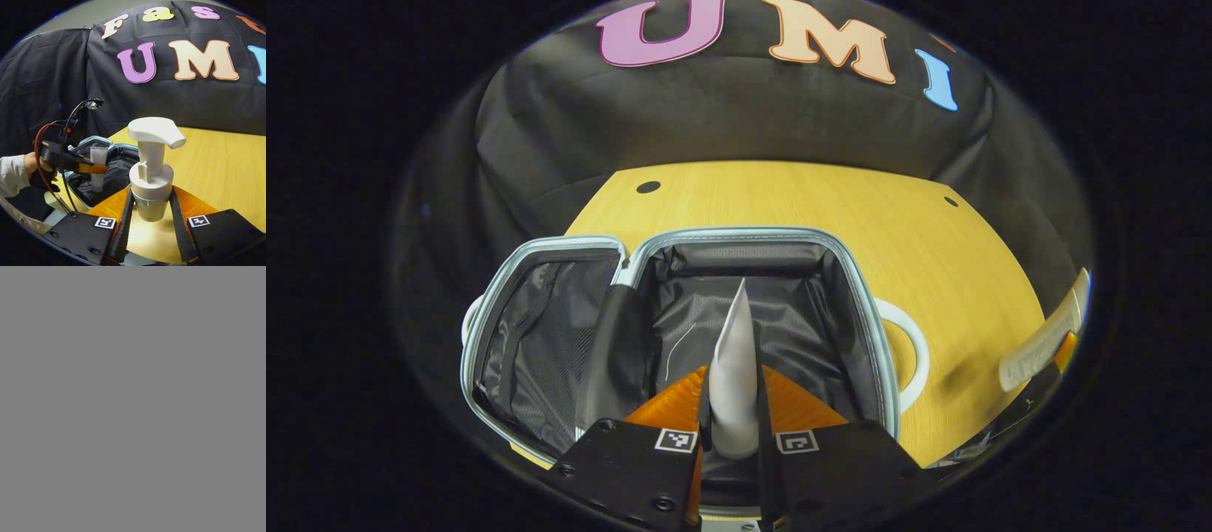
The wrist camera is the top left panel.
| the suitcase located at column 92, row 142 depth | 65.4 cm |
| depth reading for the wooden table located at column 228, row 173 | 29.2 cm |
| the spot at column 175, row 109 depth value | 66.0 cm |
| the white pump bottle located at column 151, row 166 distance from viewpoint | 9.4 cm |
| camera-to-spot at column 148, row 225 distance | 22.2 cm |
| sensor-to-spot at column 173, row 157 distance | 46.6 cm |
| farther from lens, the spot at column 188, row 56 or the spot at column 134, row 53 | the spot at column 134, row 53 |
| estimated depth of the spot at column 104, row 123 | 102.5 cm |
